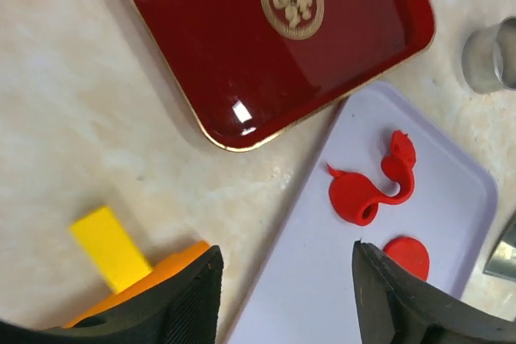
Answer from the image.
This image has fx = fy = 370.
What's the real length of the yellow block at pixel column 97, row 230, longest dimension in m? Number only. 0.05
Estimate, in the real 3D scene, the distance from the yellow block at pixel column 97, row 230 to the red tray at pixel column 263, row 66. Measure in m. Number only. 0.17
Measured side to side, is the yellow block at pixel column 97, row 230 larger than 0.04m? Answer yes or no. No.
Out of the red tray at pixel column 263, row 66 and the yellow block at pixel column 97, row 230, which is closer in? yellow block
